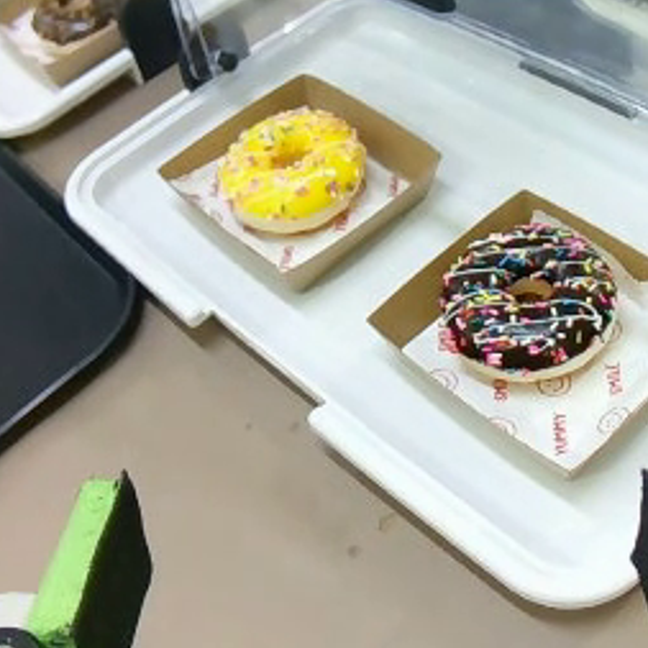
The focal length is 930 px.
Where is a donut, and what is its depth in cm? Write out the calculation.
Position in the image: (531, 298)
Edge pixels: (446, 329), (613, 278)
Apparent span = √((613 − 446)² + (329 − 278)²) = 175 px
Physical span ≈ 9.3 cm
Depth = focal length × physical span / apparent span = 930 × 9.3 / 175 = 49.4 cm
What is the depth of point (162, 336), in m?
0.537
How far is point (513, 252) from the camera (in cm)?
50.4
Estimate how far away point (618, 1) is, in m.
0.410
